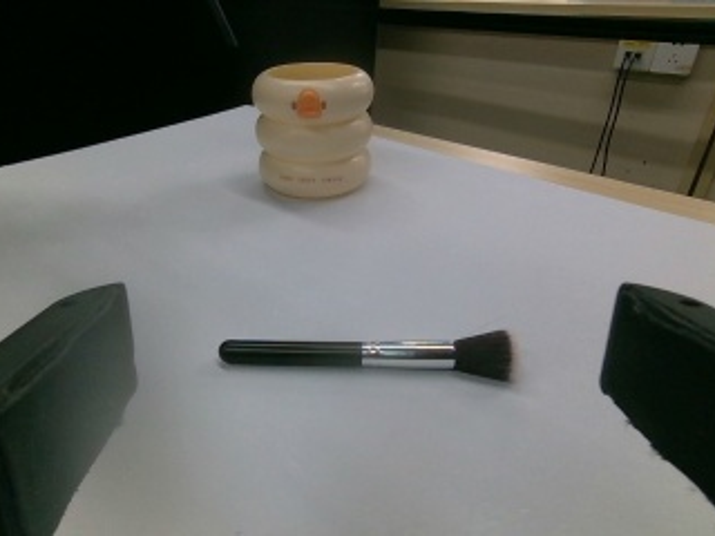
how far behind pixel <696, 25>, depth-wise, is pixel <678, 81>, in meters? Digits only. 0.344
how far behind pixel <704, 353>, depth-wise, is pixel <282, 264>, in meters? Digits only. 0.265
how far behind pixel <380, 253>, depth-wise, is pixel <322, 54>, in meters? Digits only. 0.930
